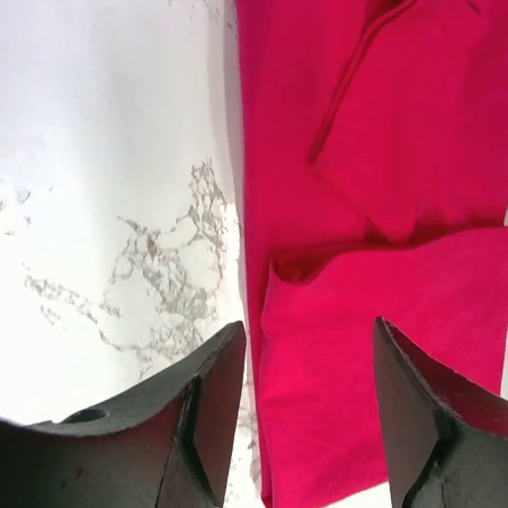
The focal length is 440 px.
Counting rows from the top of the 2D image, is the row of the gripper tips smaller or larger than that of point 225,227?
larger
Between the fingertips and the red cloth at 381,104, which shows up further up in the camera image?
the red cloth at 381,104
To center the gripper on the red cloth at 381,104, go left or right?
right
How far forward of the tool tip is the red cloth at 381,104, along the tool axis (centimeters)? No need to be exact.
16
